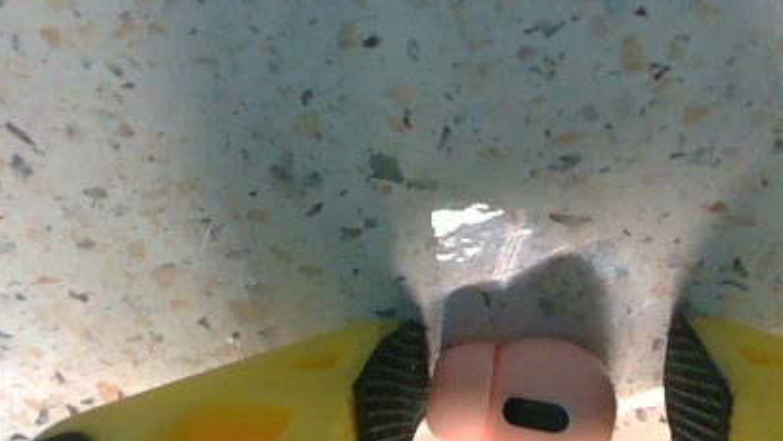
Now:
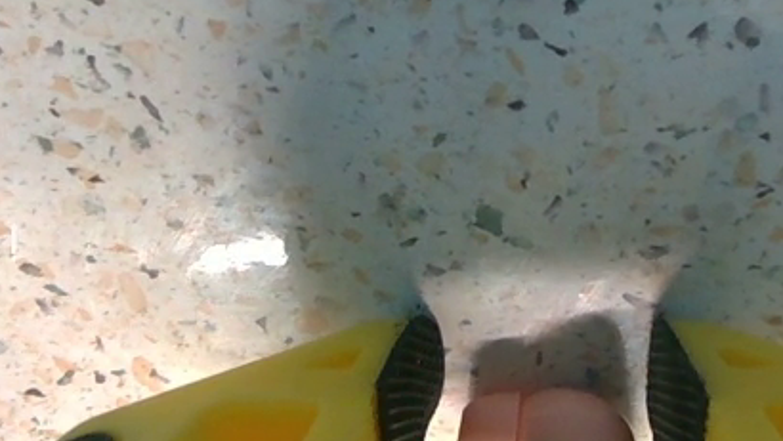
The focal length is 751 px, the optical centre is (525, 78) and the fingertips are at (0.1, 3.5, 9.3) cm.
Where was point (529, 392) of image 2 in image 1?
[501, 345]
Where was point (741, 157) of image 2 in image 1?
[623, 40]
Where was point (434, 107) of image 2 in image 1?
[291, 65]
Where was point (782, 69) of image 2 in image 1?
out of view
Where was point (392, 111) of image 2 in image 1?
[251, 79]
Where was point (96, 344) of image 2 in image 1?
[57, 379]
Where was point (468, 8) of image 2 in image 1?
out of view
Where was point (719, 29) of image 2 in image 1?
out of view
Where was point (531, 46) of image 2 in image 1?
out of view
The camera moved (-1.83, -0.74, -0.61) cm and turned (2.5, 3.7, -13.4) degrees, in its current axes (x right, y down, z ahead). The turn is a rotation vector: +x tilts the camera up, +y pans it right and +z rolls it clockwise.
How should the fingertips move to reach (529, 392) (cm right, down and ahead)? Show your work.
In image 1: (501, 345)
Lens distortion: small
With the camera's turn undone = (501, 345) rotated by (-2.5, -3.7, 13.4) degrees = (385, 365)
Parallax in x = 385 − 529 = -144 px
Pixels from centre = 385 − 525 = -140 px
Depth = (focal length × move right − pixels from centre × move ahead) ÷ parallax = (751 × (-1.83) − (-140) × (-0.61)) ÷ (-144) = (-1374.33 − 85.4) ÷ (-144) = -1459.73 ÷ (-144) = 10.1 cm
Right of the camera = (x − centre x) × depth ÷ focal length = (529 − 525) × 10.1 ÷ 751 = 0.1 cm
Down from the camera = (y − centre y) × depth ÷ focal length = (392 − 78) × 10.1 ÷ 751 = 4.2 cm
Offset = (right, down, depth) − fingertips = (0.1, 4.2, 10.1) − (0.1, 3.5, 9.3) = (0.0, 0.7, 0.8) cm
Between the fingers? maybe
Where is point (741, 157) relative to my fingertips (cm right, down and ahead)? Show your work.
In image 1: (623, 40)
Lens distortion: small
With the camera's turn undone = (623, 40) rotated by (-2.5, -3.7, 13.4) degrees = (577, 91)
Parallax in x = 577 − 741 = -164 px
Pixels from centre = 577 − 525 = 52 px
Depth = (focal length × move right − pixels from centre × move ahead) ÷ parallax = (751 × (-1.83) − 52 × (-0.61)) ÷ (-164) = (-1374.33 − (-31.72)) ÷ (-164) = -1342.61 ÷ (-164) = 8.2 cm
Right of the camera = (x − centre x) × depth ÷ focal length = (741 − 525) × 8.2 ÷ 751 = 2.4 cm
Down from the camera = (y − centre y) × depth ÷ focal length = (157 − 78) × 8.2 ÷ 751 = 0.9 cm
Offset = (right, down, depth) − fingertips = (2.4, 0.9, 8.2) − (0.1, 3.5, 9.3) = (2.3, -2.6, -1.1) cm
Between the fingers? no
